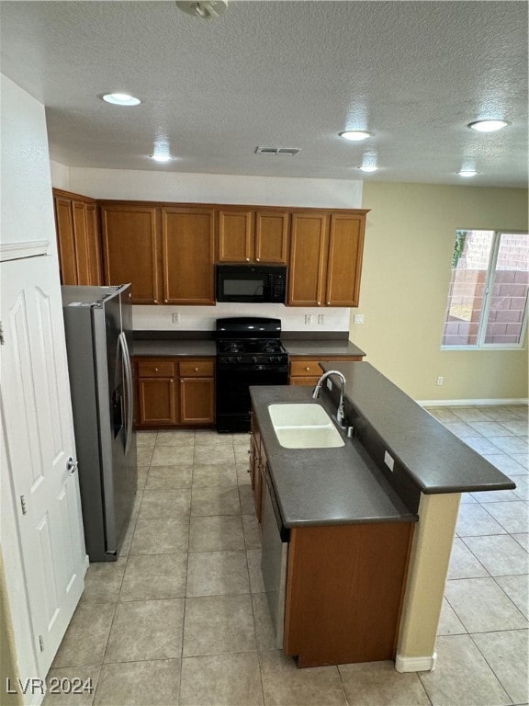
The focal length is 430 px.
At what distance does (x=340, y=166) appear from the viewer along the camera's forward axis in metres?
3.73

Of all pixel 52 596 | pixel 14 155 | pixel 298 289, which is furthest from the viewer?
pixel 298 289

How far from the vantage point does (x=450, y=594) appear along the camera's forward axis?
103 inches

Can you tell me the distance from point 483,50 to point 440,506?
171cm

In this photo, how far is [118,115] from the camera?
220 cm

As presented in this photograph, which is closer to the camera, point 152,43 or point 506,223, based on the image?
point 152,43

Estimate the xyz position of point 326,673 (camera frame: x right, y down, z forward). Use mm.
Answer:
(304, 1570, 2090)

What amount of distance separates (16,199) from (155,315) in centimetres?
302

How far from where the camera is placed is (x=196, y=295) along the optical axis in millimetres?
4516

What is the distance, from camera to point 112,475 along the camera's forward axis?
8.70 feet

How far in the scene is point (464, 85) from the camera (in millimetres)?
1632

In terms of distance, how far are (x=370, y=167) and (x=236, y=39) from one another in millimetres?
2707

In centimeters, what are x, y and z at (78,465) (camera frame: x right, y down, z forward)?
(-113, 68, 258)

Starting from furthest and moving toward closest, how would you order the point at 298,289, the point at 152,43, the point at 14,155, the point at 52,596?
1. the point at 298,289
2. the point at 52,596
3. the point at 14,155
4. the point at 152,43

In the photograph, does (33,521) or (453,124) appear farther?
(453,124)

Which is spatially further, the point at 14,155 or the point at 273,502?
the point at 273,502

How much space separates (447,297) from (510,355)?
4.04ft

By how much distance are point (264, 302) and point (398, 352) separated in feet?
6.23

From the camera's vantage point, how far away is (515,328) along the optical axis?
5613 millimetres

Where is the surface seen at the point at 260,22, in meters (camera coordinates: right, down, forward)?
(-0.01, -0.93, 1.20)

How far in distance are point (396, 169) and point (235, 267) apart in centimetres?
177

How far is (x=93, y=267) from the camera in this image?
13.2 ft

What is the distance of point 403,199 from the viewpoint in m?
4.84
